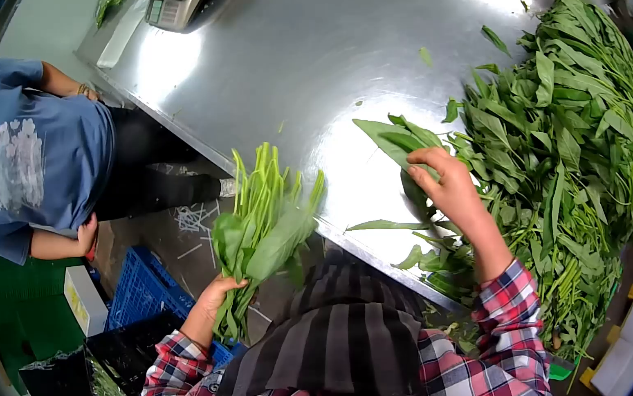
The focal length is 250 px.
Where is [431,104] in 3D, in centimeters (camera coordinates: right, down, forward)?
(23.3, -18.5, 44.4)

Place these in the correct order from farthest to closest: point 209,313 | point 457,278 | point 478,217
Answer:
point 457,278 → point 209,313 → point 478,217

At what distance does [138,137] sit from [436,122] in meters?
0.885

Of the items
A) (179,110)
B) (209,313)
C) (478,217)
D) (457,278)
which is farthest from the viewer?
(179,110)

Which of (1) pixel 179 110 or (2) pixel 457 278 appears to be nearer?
(2) pixel 457 278

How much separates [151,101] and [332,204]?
0.613 meters

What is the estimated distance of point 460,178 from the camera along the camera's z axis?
0.272 metres

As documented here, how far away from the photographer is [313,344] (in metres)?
0.226

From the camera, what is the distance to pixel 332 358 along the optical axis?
201 mm

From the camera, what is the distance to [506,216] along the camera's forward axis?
379 millimetres

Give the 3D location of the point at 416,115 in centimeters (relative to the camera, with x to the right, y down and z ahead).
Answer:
(19.6, -15.9, 44.6)

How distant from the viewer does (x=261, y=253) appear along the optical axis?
36.6 cm

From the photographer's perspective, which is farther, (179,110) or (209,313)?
(179,110)

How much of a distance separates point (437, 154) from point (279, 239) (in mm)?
255

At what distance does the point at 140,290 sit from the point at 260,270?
158.7 cm

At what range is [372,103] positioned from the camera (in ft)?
1.517

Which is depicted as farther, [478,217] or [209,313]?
[209,313]

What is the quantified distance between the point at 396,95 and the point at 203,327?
1.829ft

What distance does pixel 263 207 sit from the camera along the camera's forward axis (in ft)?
1.219

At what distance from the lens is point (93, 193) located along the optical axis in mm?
484

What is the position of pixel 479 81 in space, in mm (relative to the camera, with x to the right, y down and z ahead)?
(328, -225, 387)

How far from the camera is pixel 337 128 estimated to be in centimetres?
47.5

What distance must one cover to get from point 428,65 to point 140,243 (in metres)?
1.960
